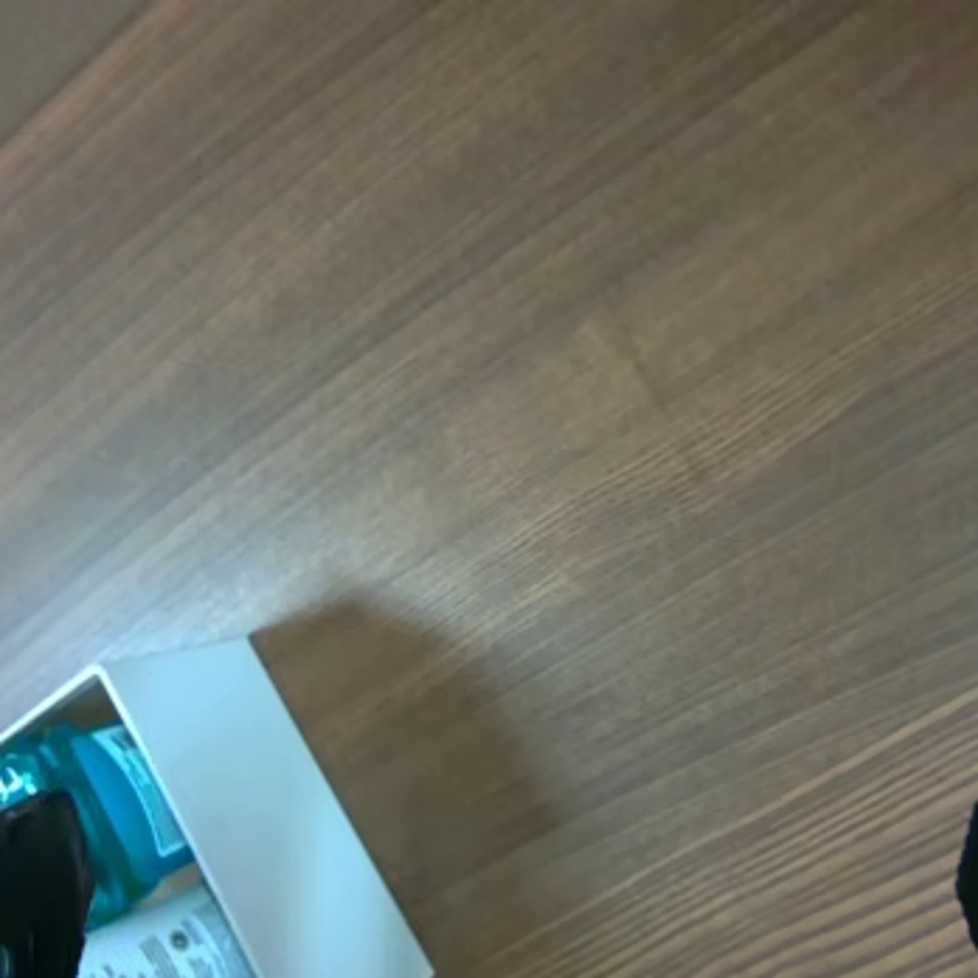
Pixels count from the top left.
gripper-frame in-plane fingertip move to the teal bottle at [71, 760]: 18 cm to the left and 16 cm down
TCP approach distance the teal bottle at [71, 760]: 20 cm
